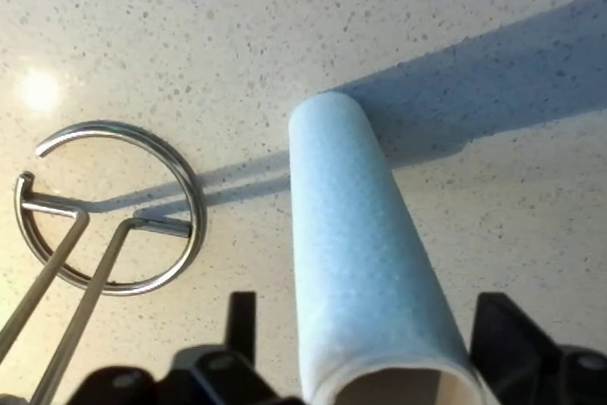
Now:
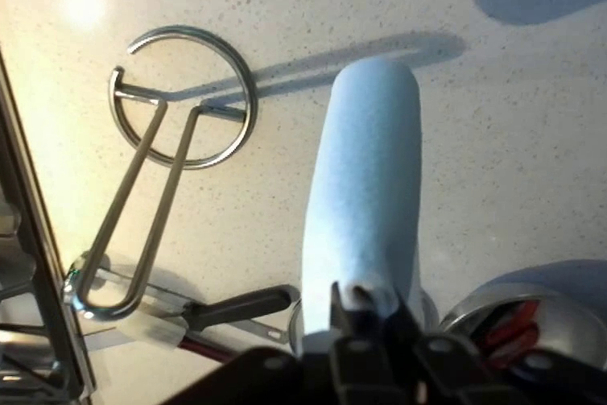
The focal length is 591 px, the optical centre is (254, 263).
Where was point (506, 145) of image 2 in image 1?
[524, 257]
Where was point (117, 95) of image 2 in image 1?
[25, 206]
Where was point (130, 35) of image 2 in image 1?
[39, 133]
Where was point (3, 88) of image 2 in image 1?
out of view
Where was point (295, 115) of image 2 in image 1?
[255, 226]
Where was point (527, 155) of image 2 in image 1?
[551, 269]
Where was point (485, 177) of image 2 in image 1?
hidden
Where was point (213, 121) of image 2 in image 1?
[151, 235]
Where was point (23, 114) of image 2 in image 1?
out of view
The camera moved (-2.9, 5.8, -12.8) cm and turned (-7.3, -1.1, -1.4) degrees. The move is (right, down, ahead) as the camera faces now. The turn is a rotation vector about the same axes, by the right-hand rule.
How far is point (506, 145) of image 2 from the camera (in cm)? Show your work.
Same point in image 1: (524, 257)
Lens distortion: small
Without the rotation = (524, 257) rotated by (7.3, 1.1, 1.4) degrees = (541, 188)
Shift in y = 188 - 145 = 43 px
Pixels from centre = 188 - 263 = -75 px
Depth = (focal length * move down - pixels from centre * move ahead) / shift = (591 * 5.8 - (-75) * (-12.8)) / 43 = (3427.8 - 960) / 43 = 2467.8 / 43 = 57.4 cm
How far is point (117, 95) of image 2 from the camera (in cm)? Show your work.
Same point in image 1: (25, 206)
Lens distortion: small
Without the rotation = (25, 206) rotated by (7.3, 1.1, 1.4) degrees = (36, 124)
Shift in x = 36 - 117 = -81 px
Pixels from centre = 36 - 254 = -218 px
Depth = (focal length * move right - pixels from centre * move ahead) / shift = (591 * (-2.9) - (-218) * (-12.8)) / (-81) = (-1713.9 - 2790.4) / (-81) = -4504.3 / (-81) = 55.6 cm
